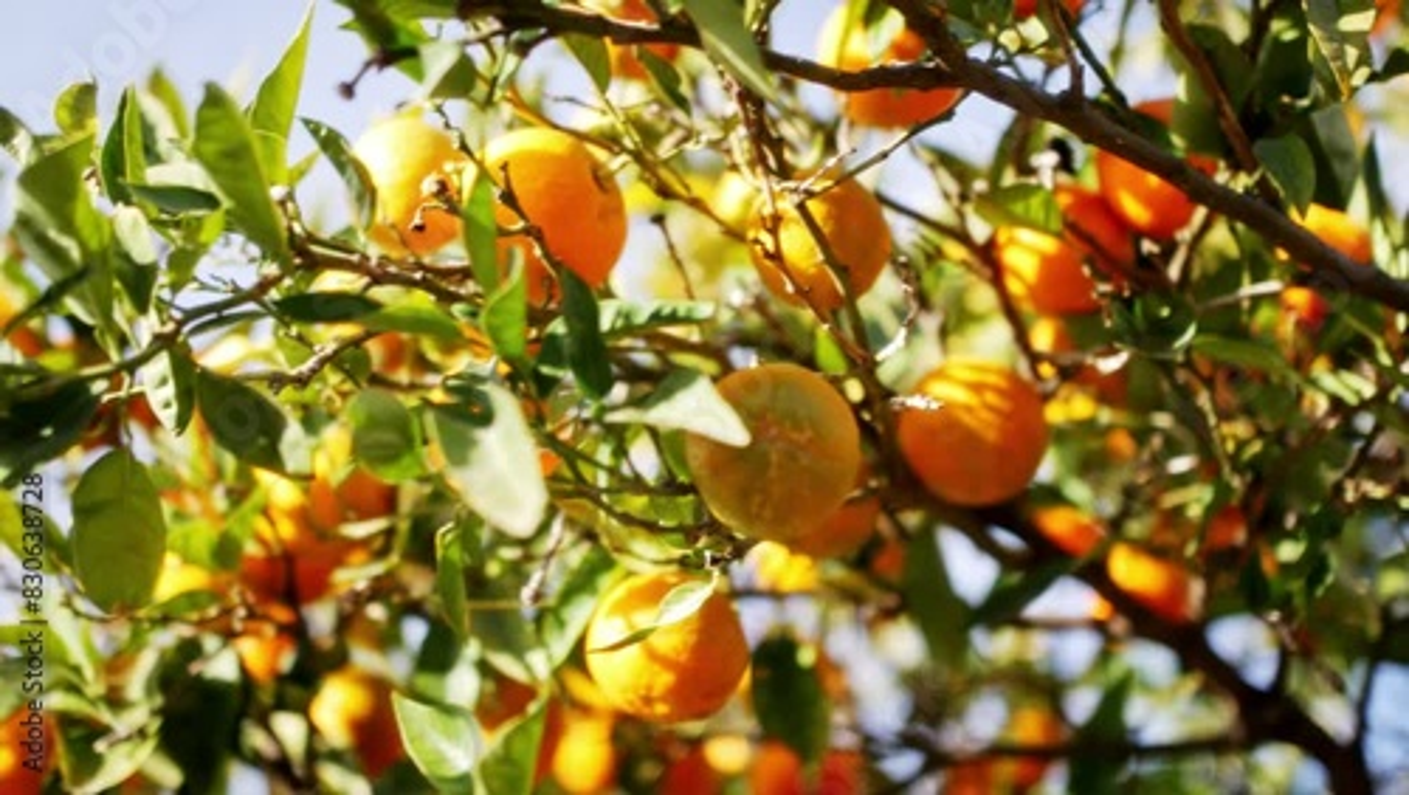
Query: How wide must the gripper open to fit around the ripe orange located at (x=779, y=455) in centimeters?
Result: 7.0 cm
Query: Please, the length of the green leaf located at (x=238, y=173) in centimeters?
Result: 6.9 cm
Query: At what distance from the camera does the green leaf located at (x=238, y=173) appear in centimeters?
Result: 98.9 cm
